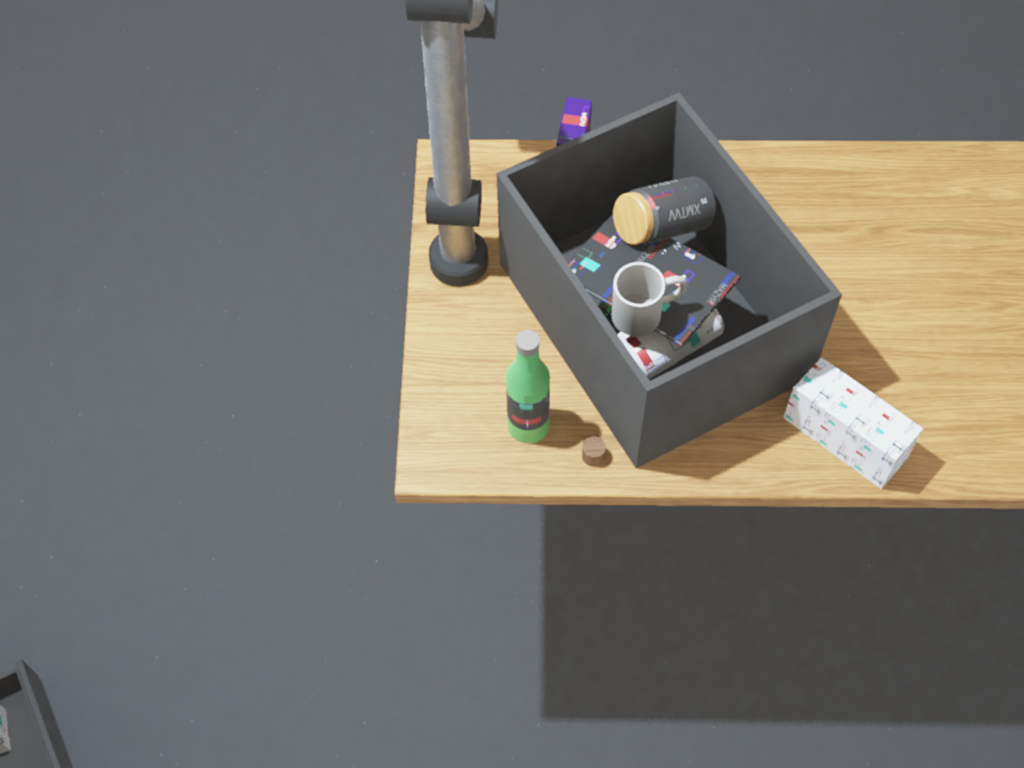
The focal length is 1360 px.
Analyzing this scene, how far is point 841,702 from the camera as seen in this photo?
8.464 feet

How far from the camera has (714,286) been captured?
1889 mm

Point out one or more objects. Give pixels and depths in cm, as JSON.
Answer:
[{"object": "book", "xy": [670, 261], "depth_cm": 191.8}, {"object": "cylinder", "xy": [593, 451], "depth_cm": 188.6}]

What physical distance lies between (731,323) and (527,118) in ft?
4.707

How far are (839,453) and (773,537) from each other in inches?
34.74

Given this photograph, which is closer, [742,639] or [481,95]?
[742,639]

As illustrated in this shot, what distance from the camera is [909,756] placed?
8.292ft

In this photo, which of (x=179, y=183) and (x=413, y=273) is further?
(x=179, y=183)

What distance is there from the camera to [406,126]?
330.2 centimetres

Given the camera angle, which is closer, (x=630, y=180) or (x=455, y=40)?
(x=455, y=40)

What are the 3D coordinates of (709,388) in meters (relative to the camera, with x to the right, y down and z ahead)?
(0.263, 0.006, 1.808)

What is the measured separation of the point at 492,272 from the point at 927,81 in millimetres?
1752

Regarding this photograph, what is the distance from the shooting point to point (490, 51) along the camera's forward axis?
11.221 feet

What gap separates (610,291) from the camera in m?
1.892

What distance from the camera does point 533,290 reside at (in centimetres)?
197.8

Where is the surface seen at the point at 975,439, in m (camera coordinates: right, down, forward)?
(0.655, 0.078, 1.920)

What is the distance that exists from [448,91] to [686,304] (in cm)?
43.8

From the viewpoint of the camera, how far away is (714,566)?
2721 millimetres
